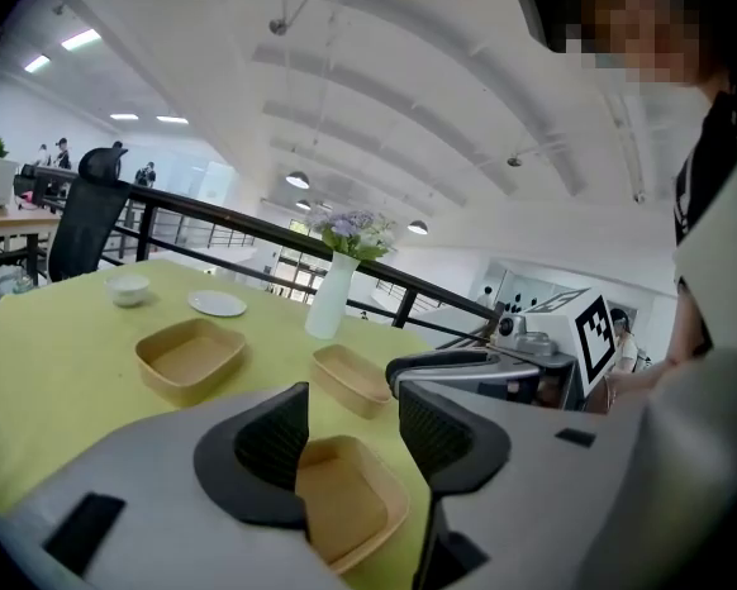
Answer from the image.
1. What depth does the camera see the spot at (465, 327) at in feet? Roughly is fine.
11 ft
2. Between the spot at (352, 384) and the spot at (380, 165), how far is it in feet? Roughly is fine.
16 ft
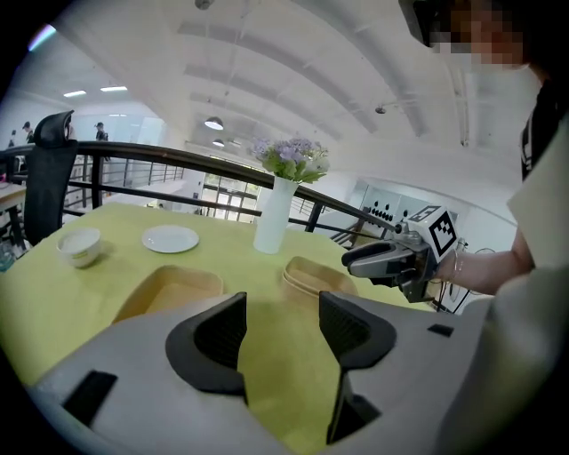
3. What depth does the camera see the spot at (228, 115) at in feet? Roughly is fine.
11 ft
4. Between the spot at (228, 115) and the spot at (271, 113), how far is it in feet? Roughly is fine.
5 ft
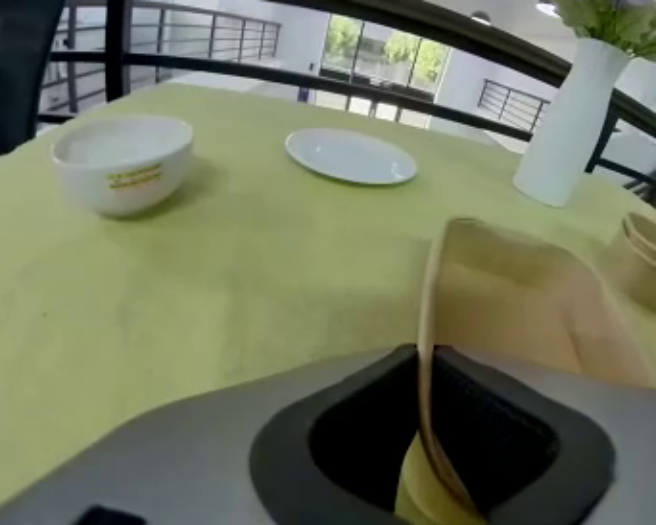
5. Between the spot at (559, 217) and the spot at (309, 186), how far is it in feet? Roughly is fine.
1 ft
